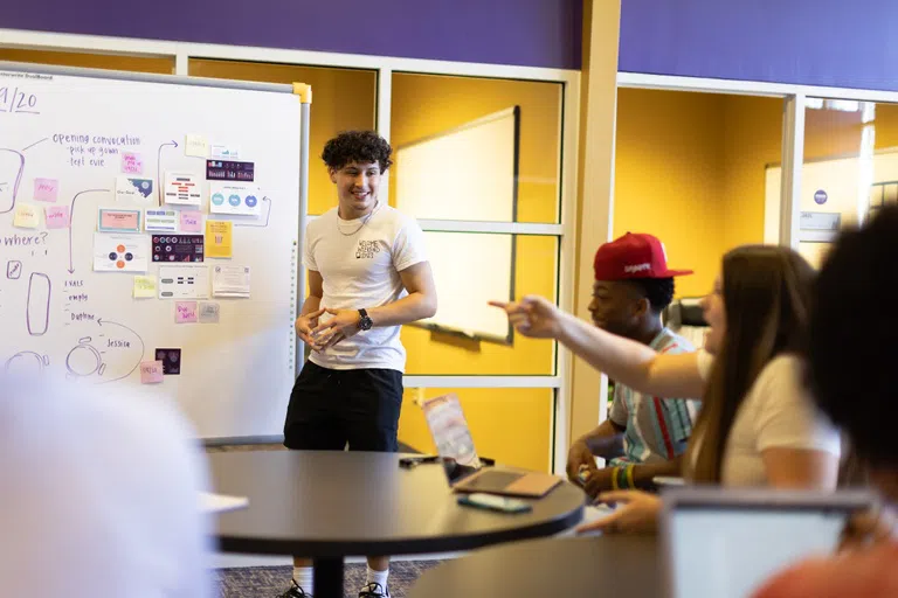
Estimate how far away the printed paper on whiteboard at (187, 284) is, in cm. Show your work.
Endpoints: (157, 282), (209, 281)
Physical size ≈ 19.0 cm
Size in pixels = sqrt((209 - 157)^2 + (282 - 281)^2) = 52 px
Focal length ≈ 1060 px
Depth = focal length * physical size / size in pixels = 1060 * 19.0 / 52 = 387.3 cm
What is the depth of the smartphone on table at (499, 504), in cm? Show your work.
Endpoints: (457, 496), (531, 509)
Physical size ≈ 14.8 cm
Size in pixels = sqrt((531 - 457)^2 + (509 - 496)^2) = 75 px
Depth = focal length * physical size / size in pixels = 1060 * 14.8 / 75 = 209.2 cm
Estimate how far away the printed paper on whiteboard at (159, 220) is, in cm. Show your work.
Endpoints: (143, 220), (178, 220)
Physical size ≈ 12.6 cm
Size in pixels = 178 - 143 = 35 px
Depth = focal length * physical size / size in pixels = 1060 * 12.6 / 35 = 381.6 cm
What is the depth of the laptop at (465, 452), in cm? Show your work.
Endpoints: (422, 404), (540, 498)
Physical size ≈ 32.8 cm
Size in pixels = sqrt((540 - 422)^2 + (498 - 404)^2) = 151 px
Depth = focal length * physical size / size in pixels = 1060 * 32.8 / 151 = 230.3 cm
